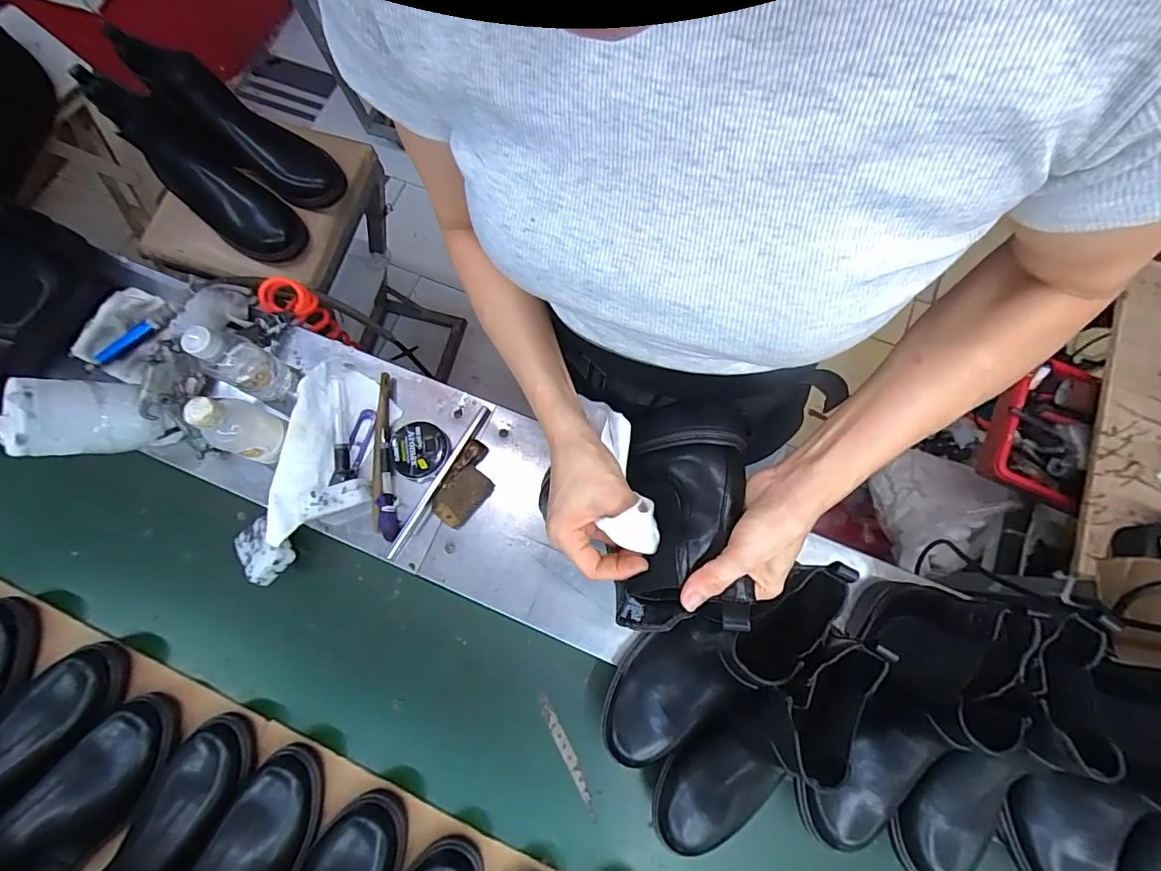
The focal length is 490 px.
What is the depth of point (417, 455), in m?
0.602
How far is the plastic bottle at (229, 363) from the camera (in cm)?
58.1
